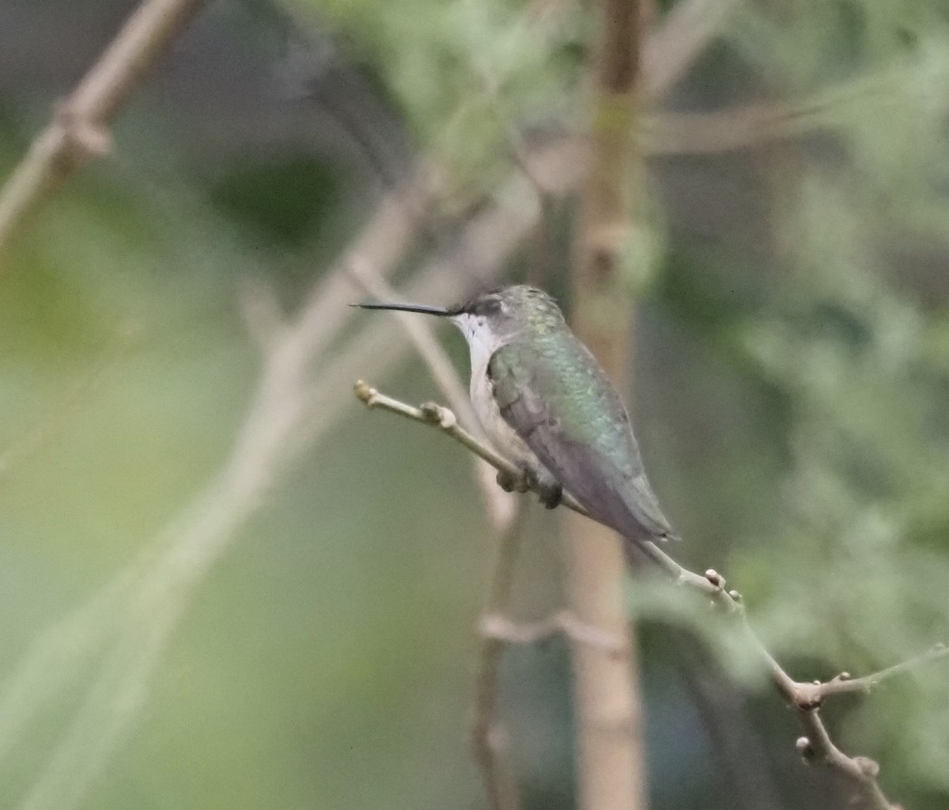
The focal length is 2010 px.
What gripper opening do I need for the hummingbird, in centimeters?
About 2.2 centimetres across.
how far away is the hummingbird from the camera in this shot
Measure in centimeters.
Its depth is about 34.4 centimetres.
